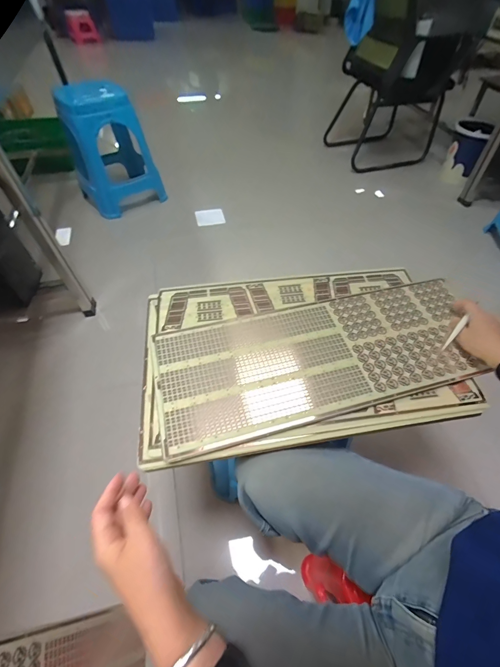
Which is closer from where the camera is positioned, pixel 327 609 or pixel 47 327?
pixel 327 609

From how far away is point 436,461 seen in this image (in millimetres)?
848

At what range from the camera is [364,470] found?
43.8cm

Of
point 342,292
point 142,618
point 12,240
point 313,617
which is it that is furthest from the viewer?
point 12,240

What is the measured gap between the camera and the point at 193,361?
0.52 meters

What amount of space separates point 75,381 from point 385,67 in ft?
6.35

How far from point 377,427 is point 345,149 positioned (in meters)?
2.31

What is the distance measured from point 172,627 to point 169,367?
1.086ft

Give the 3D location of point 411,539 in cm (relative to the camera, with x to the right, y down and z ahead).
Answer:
(21.3, 27.4, 37.4)

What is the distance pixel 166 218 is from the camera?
1738 mm

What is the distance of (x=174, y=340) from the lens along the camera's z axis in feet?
1.80

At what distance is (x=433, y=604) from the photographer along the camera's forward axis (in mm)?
306

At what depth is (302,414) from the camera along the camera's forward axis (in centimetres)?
44.9

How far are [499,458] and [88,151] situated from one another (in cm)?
189.8

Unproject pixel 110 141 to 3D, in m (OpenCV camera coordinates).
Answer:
(-0.662, -0.905, 1.660)

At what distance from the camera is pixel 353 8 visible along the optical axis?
1496 mm

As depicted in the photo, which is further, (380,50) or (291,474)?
(380,50)

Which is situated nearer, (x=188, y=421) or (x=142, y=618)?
(x=142, y=618)

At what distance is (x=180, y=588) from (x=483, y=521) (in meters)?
0.32

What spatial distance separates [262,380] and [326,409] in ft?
0.36

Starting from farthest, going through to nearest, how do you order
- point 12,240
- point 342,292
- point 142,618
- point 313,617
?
point 12,240
point 342,292
point 313,617
point 142,618

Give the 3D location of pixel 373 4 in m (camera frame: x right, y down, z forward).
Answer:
(0.521, -1.344, 1.399)

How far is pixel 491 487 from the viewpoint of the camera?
79.7cm
